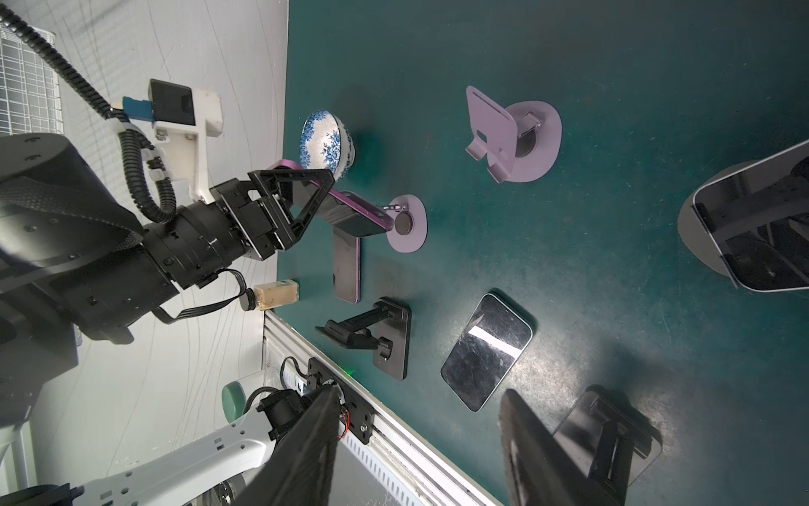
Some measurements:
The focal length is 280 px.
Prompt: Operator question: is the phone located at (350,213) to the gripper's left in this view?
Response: Yes.

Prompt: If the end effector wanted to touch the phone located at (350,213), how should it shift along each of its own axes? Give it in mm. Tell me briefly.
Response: Go 76 mm left, 27 mm down and 247 mm forward.

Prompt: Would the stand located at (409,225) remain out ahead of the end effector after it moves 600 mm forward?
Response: No.

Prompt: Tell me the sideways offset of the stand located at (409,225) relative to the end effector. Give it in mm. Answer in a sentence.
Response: The lateral move that lines the hand up with the stand located at (409,225) is 10 mm left.

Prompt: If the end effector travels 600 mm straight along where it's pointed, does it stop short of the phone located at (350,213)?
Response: No.

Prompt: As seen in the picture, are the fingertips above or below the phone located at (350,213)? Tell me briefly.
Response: The fingertips appear below the phone located at (350,213) in the picture.

